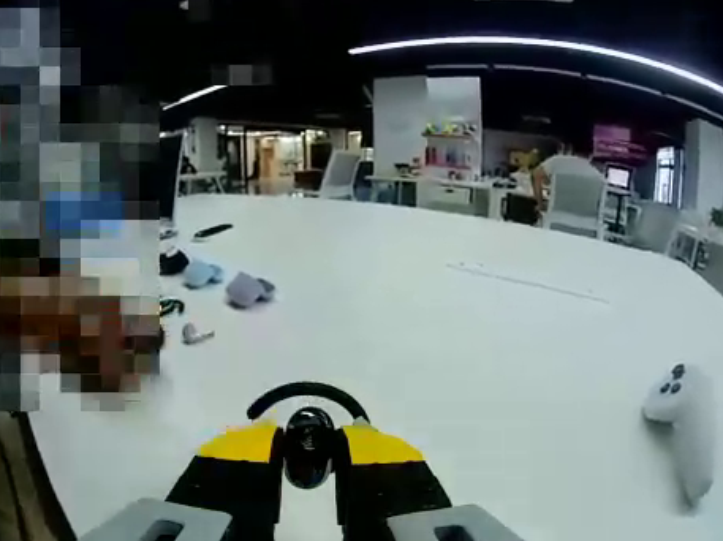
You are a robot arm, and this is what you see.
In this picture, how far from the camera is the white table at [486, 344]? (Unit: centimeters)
32.4 centimeters.
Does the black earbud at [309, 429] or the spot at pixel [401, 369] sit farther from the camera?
I'd go with the spot at pixel [401, 369].
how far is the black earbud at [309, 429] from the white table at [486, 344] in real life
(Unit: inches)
Roughly 10.5 inches.
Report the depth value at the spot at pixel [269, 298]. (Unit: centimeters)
40.6 centimeters from the camera.
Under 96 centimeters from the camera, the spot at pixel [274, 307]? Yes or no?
yes
